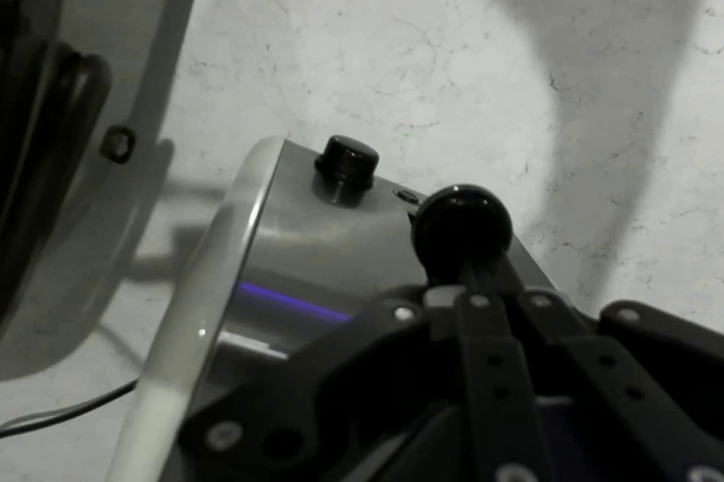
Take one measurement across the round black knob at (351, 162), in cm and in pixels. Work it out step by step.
Actual span ≈ 2.4 cm
Edge pixels: (323, 152), (374, 171)
Span in pixels = √((374 − 323)² + (171 − 152)²) = 54 px
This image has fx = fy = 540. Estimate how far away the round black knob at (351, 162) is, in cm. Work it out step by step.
Distance from the camera = focal length × actual span / span in pixels = 540 × 2.4 / 54 = 24.0 cm
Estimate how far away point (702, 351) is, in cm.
10.6
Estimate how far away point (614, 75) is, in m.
0.293
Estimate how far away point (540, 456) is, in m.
0.072
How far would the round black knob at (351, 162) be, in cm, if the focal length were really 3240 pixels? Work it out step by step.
Distance from the camera = focal length × actual span / span in pixels = 3240 × 2.4 / 54 = 144.0 cm
